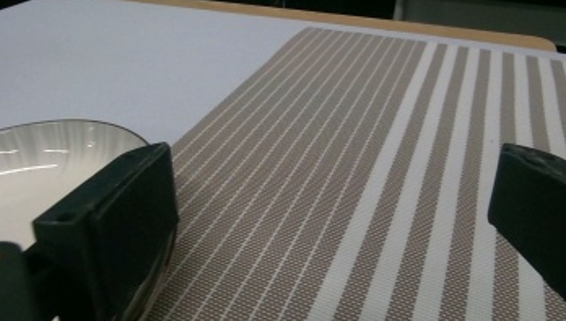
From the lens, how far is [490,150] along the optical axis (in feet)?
0.800

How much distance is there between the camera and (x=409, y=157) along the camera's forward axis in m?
0.244

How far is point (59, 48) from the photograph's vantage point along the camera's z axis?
0.440 metres

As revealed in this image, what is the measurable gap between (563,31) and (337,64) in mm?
1466

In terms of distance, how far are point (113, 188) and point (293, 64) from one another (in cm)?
31.8

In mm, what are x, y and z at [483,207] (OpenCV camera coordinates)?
(120, 28, 205)

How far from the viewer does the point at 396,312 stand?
0.540 ft

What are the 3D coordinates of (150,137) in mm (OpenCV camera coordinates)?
(-104, -18, 286)

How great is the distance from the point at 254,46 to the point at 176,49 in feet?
0.300

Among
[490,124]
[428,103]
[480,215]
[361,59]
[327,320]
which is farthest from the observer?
[361,59]

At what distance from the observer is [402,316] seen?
0.163m

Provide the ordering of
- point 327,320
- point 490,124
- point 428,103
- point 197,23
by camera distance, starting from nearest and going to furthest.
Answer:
1. point 327,320
2. point 490,124
3. point 428,103
4. point 197,23

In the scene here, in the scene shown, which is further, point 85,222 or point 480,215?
point 480,215

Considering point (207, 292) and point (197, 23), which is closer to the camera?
point (207, 292)

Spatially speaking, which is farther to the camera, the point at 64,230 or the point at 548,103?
the point at 548,103

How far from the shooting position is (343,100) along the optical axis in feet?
1.007

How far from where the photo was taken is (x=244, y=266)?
191mm

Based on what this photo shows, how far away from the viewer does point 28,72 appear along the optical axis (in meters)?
0.392

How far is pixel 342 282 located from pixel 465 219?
84 mm

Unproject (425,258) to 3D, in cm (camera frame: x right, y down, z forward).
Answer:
(7.6, 5.2, 18.5)

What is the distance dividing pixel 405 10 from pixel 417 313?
1.664 m

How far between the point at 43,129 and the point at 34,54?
267mm

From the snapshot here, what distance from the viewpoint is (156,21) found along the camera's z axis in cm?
49.3
